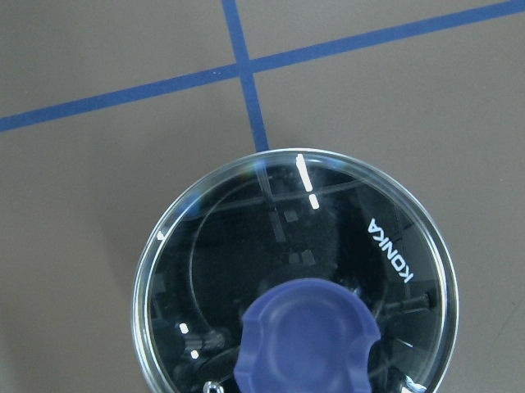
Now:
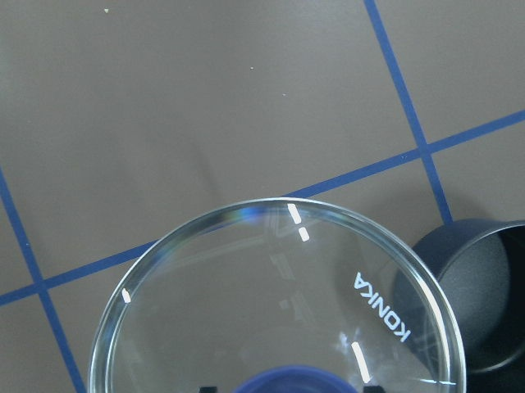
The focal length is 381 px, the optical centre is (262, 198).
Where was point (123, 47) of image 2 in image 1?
out of view
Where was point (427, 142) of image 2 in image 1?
[250, 57]
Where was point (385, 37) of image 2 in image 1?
out of view
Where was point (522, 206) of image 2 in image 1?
[367, 156]
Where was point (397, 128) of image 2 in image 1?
[211, 34]
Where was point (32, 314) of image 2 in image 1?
out of view
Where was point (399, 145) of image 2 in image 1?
[211, 56]
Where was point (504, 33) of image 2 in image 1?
out of view
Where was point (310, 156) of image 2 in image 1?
[93, 58]
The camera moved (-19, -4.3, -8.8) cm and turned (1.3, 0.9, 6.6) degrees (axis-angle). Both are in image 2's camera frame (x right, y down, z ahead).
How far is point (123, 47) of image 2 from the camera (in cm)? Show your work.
Match in image 1: out of view, so can't triangulate
Depth ~ 36.7 cm
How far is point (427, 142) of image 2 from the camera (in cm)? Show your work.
Match in image 1: (250, 57)
Lens distortion: small
With the camera's turn undone = (250, 57) rotated by (-1.3, -0.9, -6.6) degrees = (229, 69)
Parallax in x = 229 - 427 = -198 px
Pixels from centre = 229 - 262 = -33 px
Depth = (focal length * move right - pixels from centre * move ahead) / parallax = (381 * (-19) - (-33) * (-8.8)) / (-198) = (-7239 - 290.4) / (-198) = -7529.4 / (-198) = 38.0 cm
